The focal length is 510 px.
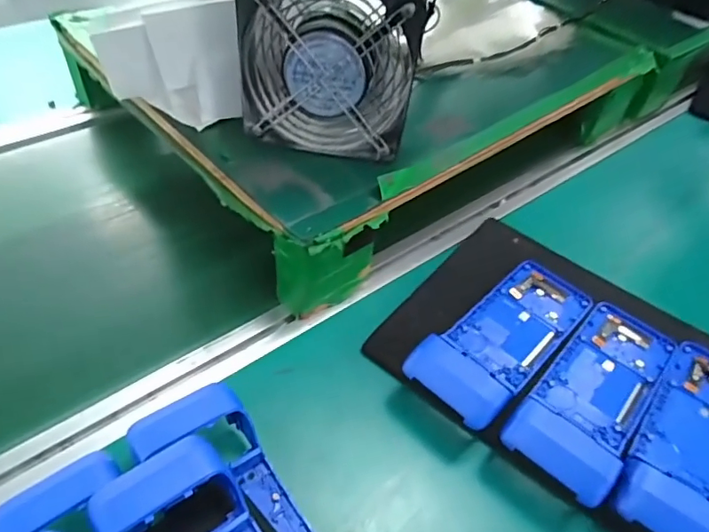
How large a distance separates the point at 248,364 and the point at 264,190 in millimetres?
157

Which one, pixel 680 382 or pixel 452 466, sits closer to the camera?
pixel 452 466

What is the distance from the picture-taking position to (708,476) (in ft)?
1.335

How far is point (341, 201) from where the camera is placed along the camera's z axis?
18.13 inches

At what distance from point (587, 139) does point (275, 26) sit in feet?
1.675

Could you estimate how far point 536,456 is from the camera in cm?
37.2

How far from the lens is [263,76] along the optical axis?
46.1 centimetres

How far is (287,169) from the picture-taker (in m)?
0.488

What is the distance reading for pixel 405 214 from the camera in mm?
645

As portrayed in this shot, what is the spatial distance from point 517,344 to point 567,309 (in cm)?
7.5

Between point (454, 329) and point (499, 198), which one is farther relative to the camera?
point (499, 198)

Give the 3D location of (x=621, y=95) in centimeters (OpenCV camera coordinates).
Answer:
(36.5, -23.0, 74.2)

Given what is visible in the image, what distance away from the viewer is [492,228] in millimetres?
603

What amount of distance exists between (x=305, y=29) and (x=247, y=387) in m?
0.301

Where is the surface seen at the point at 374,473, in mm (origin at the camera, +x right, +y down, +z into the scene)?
(16, 171, 407)

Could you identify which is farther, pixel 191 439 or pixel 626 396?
pixel 626 396

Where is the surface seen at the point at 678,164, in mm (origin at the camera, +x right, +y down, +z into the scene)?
(484, -148, 805)

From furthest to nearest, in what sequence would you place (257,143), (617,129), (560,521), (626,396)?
(617,129)
(257,143)
(626,396)
(560,521)

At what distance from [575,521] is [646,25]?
825mm

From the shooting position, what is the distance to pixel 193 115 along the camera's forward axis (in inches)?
20.45

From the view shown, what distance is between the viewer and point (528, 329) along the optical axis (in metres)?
0.499

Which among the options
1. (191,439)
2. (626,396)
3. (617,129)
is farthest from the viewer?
(617,129)

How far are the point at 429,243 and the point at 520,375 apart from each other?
20.8cm
